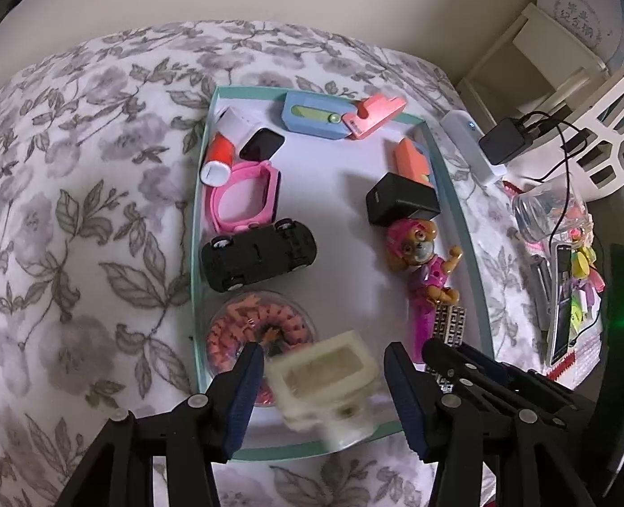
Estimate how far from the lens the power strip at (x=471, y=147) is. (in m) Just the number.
0.312
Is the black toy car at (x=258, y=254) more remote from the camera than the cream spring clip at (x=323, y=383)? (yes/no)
yes
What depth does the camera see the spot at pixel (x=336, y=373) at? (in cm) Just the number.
12.7
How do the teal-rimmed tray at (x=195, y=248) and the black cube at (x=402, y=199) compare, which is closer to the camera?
teal-rimmed tray
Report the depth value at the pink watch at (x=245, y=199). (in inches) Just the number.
8.3
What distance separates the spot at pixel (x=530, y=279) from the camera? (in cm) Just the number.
28.8
